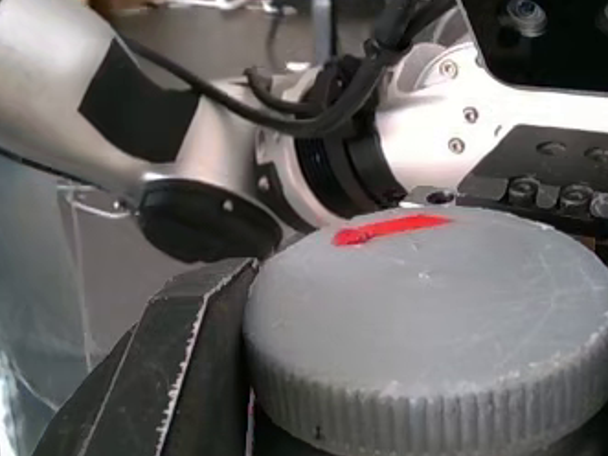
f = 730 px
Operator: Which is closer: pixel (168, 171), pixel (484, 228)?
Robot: pixel (484, 228)
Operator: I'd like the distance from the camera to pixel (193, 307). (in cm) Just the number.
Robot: 7.8
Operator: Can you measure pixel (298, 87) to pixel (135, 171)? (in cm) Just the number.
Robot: 7.0
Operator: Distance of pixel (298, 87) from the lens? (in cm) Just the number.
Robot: 28.1
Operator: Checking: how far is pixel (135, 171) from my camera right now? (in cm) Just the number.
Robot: 28.1
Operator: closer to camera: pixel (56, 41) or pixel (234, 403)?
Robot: pixel (234, 403)
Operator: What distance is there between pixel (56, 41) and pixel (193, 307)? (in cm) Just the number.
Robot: 21.4
